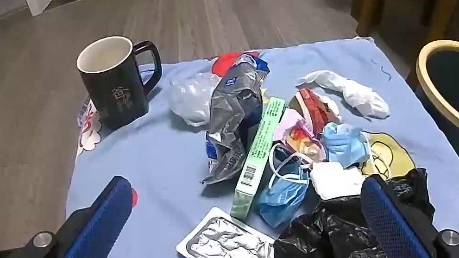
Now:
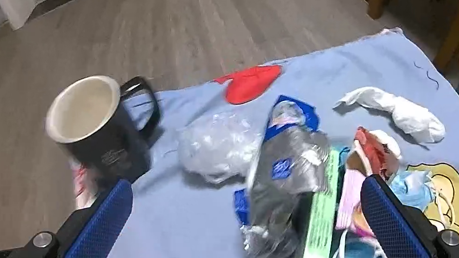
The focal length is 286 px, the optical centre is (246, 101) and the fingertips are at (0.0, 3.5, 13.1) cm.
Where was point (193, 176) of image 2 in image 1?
[178, 120]
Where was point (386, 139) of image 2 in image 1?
[328, 101]
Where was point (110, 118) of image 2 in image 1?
[123, 61]
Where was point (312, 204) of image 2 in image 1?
[257, 130]
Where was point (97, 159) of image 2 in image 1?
[108, 92]
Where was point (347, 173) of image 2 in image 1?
[286, 111]
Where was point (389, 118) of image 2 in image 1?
[341, 96]
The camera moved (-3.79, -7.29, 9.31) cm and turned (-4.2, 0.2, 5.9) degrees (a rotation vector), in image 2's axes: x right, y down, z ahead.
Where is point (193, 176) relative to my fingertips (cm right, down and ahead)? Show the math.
Match in image 1: (178, 120)
Lens distortion: small
Without the rotation = (178, 120) rotated by (4.2, -0.2, -5.9) degrees = (178, 106)
Disparity in y = 106 − 176 = -70 px
Pixels from centre = 106 − 101 = 5 px
Depth = (focal length × move down − pixels from centre × move ahead) / disparity = (286 × (-7.29) − 5 × 9.31) / (-70) = (-2084.94 − 46.55) / (-70) = -2131.49 / (-70) = 30.4 cm
Right of the camera ≈ -5.9 cm
Down from the camera ≈ 8.2 cm
From the fingertips = (right, down, depth) − fingertips = (-5.9, 8.2, 30.4) − (0.0, 3.5, 13.1) = (-5.9, 4.7, 17.3) cm
Between the fingers? no
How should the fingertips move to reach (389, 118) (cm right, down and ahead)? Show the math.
Match in image 1: (341, 96)
Lens distortion: noticeable, but triangulation still works here
Without the rotation = (341, 96) rotated by (4.2, -0.2, -5.9) degrees = (338, 65)
Disparity in y = 65 − 118 = -53 px
Pixels from centre = 65 − 101 = -36 px
Depth = (focal length × move down − pixels from centre × move ahead) / disparity = (286 × (-7.29) − (-36) × 9.31) / (-53) = (-2084.94 − (-335.16)) / (-53) = -1749.78 / (-53) = 33.0 cm
Right of the camera ≈ 18.1 cm
Down from the camera ≈ 2.1 cm
From the fingertips = (right, down, depth) − fingertips = (18.1, 2.1, 33.0) − (0.0, 3.5, 13.1) = (18.1, -1.4, 19.9) cm
Between the fingers? no
